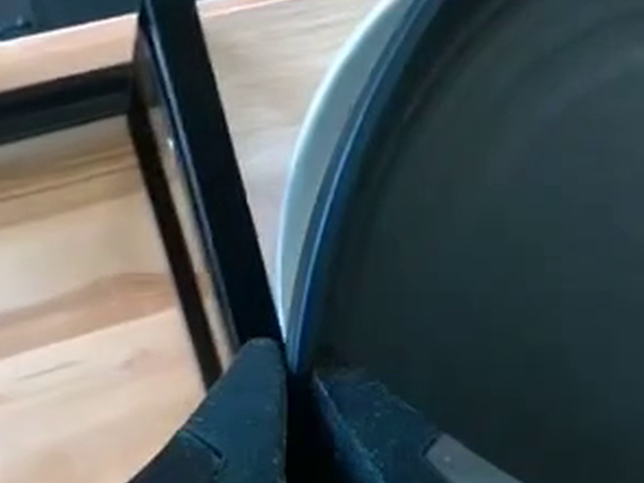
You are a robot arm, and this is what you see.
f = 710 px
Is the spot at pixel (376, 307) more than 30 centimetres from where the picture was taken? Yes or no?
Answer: no
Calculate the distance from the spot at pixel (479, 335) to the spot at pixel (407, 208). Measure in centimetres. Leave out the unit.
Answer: 2.8
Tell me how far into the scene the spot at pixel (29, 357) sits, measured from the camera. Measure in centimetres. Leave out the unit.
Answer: 31.4
